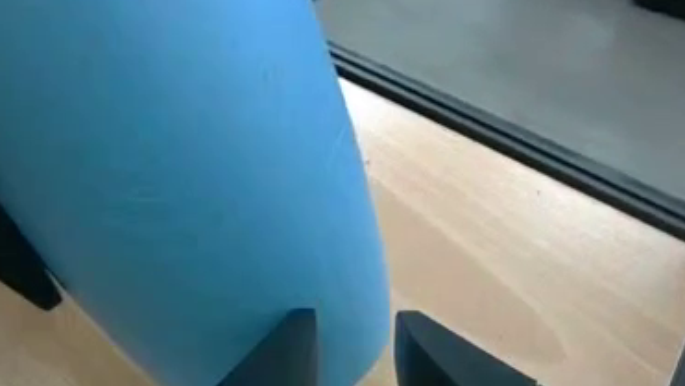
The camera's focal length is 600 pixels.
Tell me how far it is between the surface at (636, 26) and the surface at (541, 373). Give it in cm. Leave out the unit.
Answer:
239.2
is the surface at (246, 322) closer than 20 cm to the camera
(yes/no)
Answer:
yes
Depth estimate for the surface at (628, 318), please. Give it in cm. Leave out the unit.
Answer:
18.8
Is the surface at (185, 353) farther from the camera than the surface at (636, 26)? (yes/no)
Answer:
no
